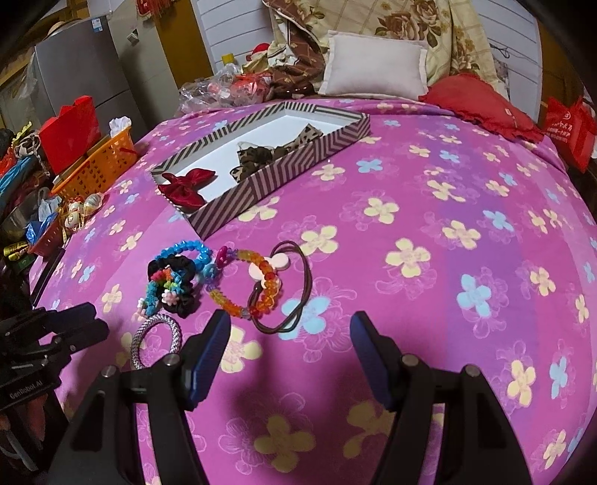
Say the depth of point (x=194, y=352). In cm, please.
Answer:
8.1 cm
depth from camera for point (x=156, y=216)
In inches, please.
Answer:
11.8 in
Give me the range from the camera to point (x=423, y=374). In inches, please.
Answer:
2.5 in
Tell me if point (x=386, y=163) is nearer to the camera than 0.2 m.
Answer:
nope
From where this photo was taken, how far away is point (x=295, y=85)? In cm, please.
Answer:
69.2 cm
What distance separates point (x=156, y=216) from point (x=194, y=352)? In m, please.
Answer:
0.290 m
